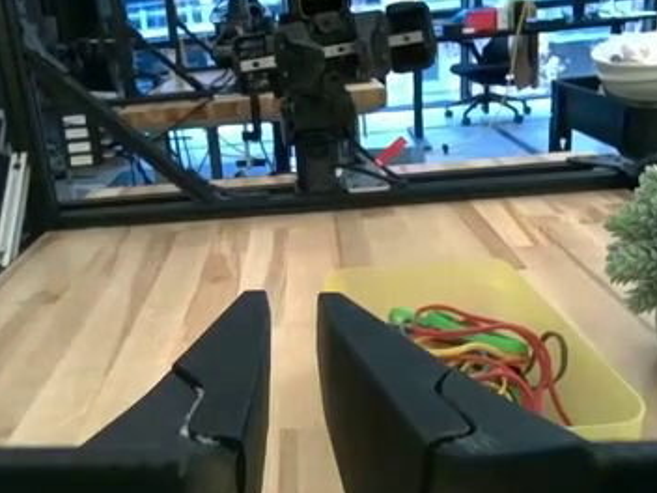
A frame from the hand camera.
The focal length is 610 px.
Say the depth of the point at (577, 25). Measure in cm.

412 centimetres

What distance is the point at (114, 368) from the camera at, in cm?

45 centimetres

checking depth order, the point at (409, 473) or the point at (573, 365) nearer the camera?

The point at (409, 473)

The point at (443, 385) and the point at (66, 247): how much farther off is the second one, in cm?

62 centimetres

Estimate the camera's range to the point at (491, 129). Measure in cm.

400 centimetres

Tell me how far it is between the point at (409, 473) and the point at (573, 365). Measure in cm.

30 centimetres

